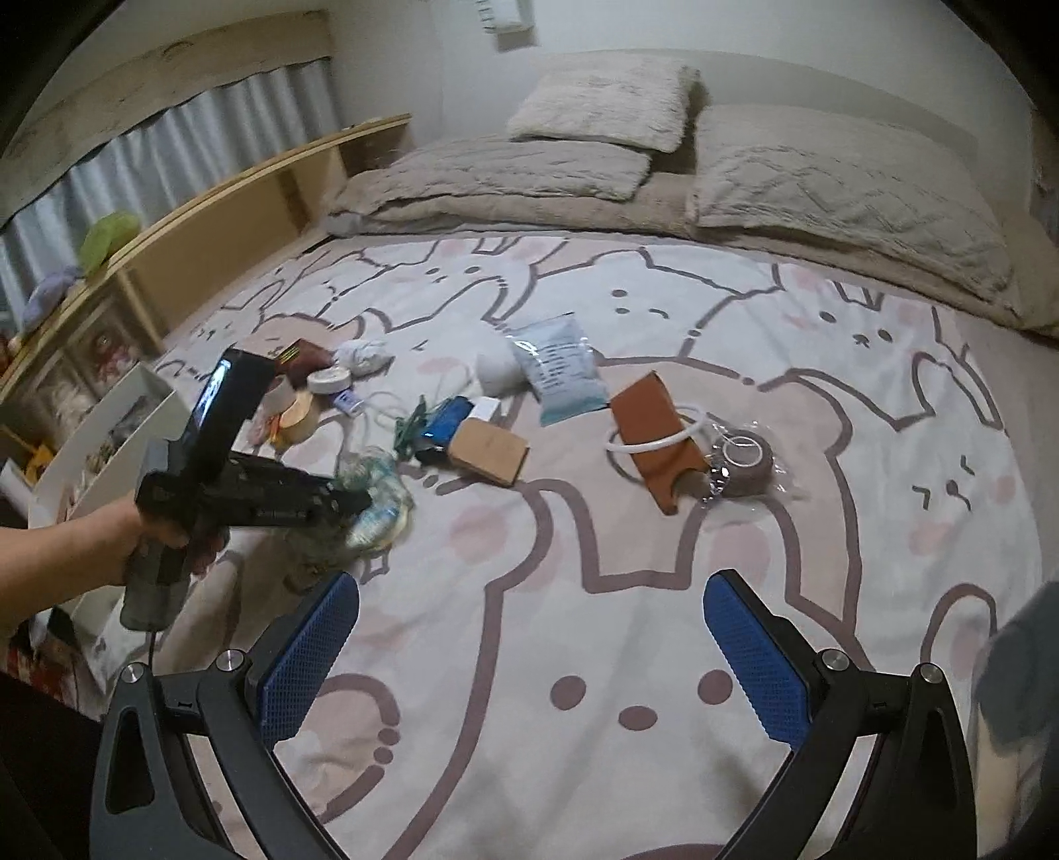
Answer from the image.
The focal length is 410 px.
Question: Between the pale blue packet at [560, 371] and the folded blanket at [552, 168], which is further from where the shot was taken? Return JSON.
Answer: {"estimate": "folded blanket"}

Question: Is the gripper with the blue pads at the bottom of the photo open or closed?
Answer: It is open.

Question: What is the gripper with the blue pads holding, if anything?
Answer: The gripper with the blue pads isn't holding anything.

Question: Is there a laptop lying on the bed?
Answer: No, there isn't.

